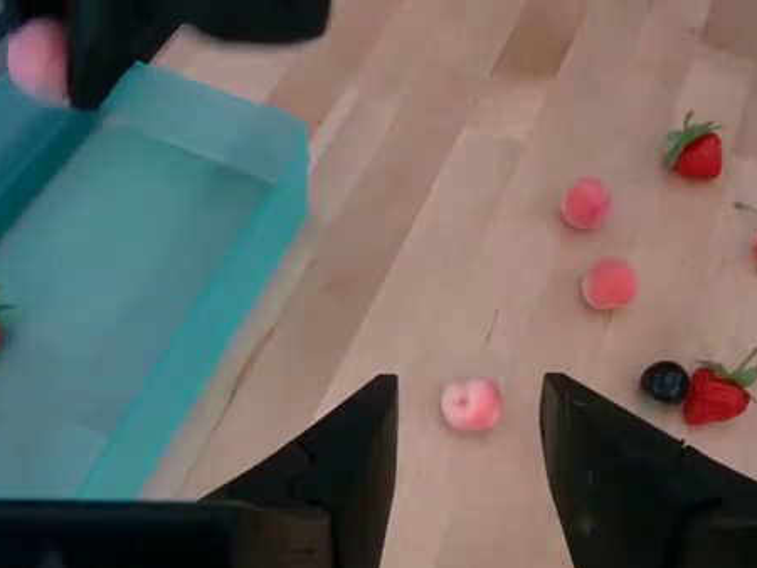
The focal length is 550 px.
Is pulling the pale pink fruit at (608, 286) to the right in the photo a way to move it away from the teal tupperware?
yes
Suppose a grasp at the current spot misses the pale pink fruit at (608, 286). Seen from the camera, which side of the empty grasp is the pale pink fruit at (608, 286) on, right or left?
right
To turn away from the teal tupperware, should the wrist camera pan left or right?
right
